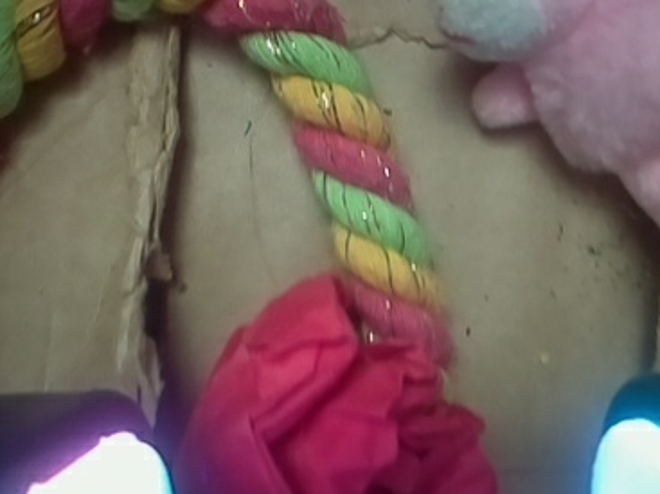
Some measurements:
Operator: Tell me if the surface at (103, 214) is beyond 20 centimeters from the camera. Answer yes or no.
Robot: No.
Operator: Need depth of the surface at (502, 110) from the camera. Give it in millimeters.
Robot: It's 115 millimeters away.
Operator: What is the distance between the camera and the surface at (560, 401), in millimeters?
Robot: 125 millimeters, roughly.
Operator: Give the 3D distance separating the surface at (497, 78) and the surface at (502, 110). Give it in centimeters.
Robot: The distance is about 0.6 centimeters.
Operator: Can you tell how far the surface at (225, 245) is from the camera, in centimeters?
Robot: 12.0 centimeters.
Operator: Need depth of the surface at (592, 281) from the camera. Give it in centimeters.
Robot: Around 12.6 centimeters.
